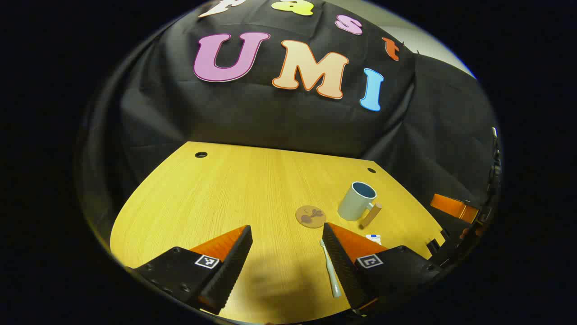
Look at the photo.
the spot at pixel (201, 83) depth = 43.8 cm
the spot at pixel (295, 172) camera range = 53.1 cm
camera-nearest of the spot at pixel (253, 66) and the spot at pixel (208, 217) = the spot at pixel (208, 217)
